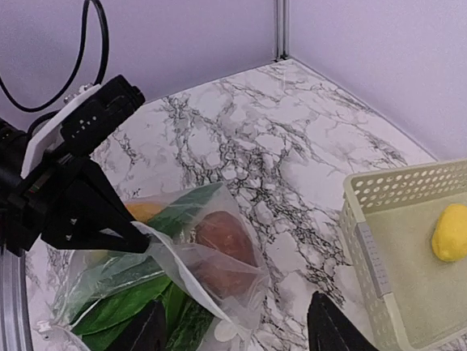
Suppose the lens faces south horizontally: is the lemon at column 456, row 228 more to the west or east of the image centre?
west
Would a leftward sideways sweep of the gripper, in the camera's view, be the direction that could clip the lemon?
no
